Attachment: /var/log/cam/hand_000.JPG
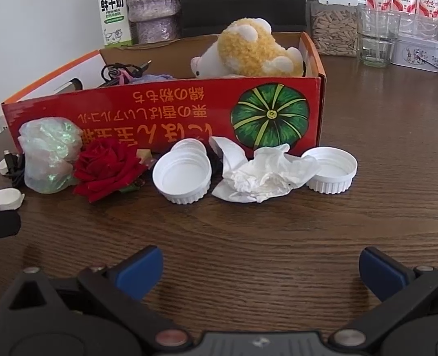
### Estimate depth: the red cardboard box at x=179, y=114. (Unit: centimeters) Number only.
23.4

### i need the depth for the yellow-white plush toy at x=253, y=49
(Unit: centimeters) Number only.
29.4

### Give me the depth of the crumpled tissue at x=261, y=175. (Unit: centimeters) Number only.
20.0

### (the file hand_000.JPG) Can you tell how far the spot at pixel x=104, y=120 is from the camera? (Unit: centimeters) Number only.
25.0

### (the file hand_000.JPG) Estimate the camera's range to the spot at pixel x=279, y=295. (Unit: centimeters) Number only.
14.5

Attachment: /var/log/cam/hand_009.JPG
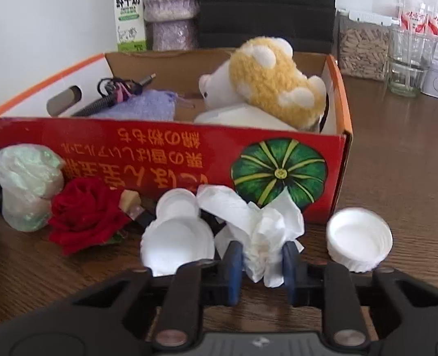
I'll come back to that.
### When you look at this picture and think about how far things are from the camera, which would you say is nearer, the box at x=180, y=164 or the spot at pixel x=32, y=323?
spot at pixel x=32, y=323

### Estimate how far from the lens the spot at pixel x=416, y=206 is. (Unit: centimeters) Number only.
20.8

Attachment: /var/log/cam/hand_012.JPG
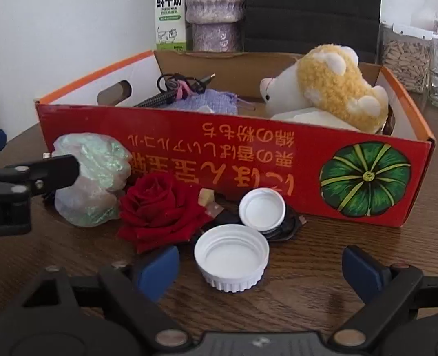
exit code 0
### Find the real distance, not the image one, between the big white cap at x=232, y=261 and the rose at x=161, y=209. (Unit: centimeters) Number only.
5.2

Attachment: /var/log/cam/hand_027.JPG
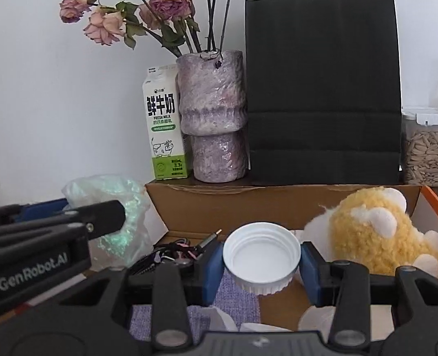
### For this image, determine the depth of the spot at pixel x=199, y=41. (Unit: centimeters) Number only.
50.7

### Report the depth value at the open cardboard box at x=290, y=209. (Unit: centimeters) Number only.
31.9

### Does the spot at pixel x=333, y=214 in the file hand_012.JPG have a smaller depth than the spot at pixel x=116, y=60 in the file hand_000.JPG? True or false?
true

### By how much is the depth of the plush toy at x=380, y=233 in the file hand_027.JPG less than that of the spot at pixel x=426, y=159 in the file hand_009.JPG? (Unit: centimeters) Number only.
9.0

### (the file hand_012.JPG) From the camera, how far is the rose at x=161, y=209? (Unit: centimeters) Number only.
18.0

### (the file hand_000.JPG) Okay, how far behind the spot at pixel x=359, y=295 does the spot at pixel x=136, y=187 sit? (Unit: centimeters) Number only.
9.5

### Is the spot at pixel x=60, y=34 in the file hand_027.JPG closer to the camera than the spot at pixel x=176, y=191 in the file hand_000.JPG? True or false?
false

